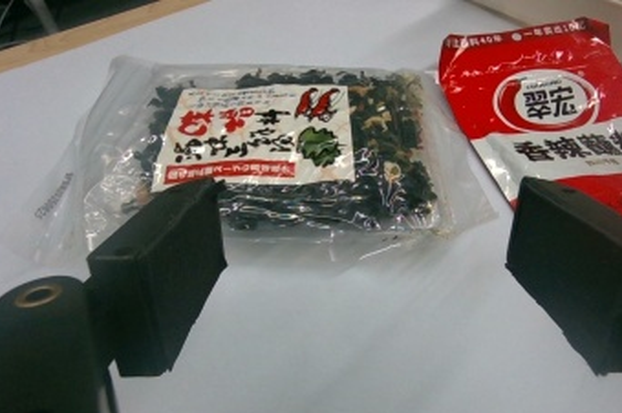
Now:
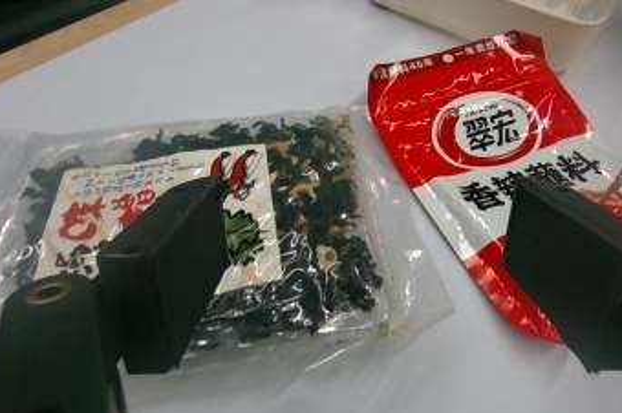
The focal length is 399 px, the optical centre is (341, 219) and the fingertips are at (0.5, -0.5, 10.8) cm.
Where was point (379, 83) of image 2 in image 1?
[450, 50]
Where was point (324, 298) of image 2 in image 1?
[386, 203]
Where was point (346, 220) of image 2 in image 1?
[411, 149]
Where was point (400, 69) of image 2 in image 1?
[471, 42]
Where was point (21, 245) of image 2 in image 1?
[148, 136]
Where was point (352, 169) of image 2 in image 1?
[419, 114]
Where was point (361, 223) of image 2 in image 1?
[423, 154]
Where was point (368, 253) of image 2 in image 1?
[427, 175]
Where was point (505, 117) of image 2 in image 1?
[564, 93]
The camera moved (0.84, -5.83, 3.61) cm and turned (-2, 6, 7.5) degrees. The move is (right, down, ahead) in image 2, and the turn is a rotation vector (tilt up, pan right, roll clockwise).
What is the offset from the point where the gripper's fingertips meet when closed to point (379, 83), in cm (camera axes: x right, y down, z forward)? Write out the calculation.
In image 1: (450, 50)
Lens distortion: small
Corrected for the turn = (450, 50) rotated by (2, -6, -7.5) degrees = (384, 27)
Parallax in y = 27 - 83 = -56 px
Pixels from centre = 27 - 219 = -192 px
Depth = (focal length * move down - pixels from centre * move ahead) / parallax = (399 * (-5.83) - (-192) * 3.61) / (-56) = (-2326.17 - (-693.12)) / (-56) = -1633.05 / (-56) = 29.2 cm
Right of the camera = (x - centre x) * depth / focal length = (379 - 341) * 29.2 / 399 = 2.8 cm
Down from the camera = (y - centre y) * depth / focal length = (83 - 219) * 29.2 / 399 = -10.0 cm
From the fingertips = (right, down, depth) - fingertips = (2.8, -10.0, 29.2) - (0.5, -0.5, 10.8) = (2.3, -9.5, 18.4) cm
Would the fingertips close on that exact spot? no
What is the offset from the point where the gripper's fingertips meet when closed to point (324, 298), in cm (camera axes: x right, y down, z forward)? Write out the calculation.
In image 1: (386, 203)
Lens distortion: small
Corrected for the turn = (386, 203) rotated by (2, -6, -7.5) degrees = (341, 186)
Parallax in y = 186 - 298 = -112 px
Pixels from centre = 186 - 219 = -33 px
Depth = (focal length * move down - pixels from centre * move ahead) / parallax = (399 * (-5.83) - (-33) * 3.61) / (-112) = (-2326.17 - (-119.13)) / (-112) = -2207.04 / (-112) = 19.7 cm
Right of the camera = (x - centre x) * depth / focal length = (324 - 341) * 19.7 / 399 = -0.8 cm
Down from the camera = (y - centre y) * depth / focal length = (298 - 219) * 19.7 / 399 = 3.9 cm
From the fingertips = (right, down, depth) - fingertips = (-0.8, 3.9, 19.7) - (0.5, -0.5, 10.8) = (-1.3, 4.4, 8.9) cm
Would the fingertips close on that exact spot? no
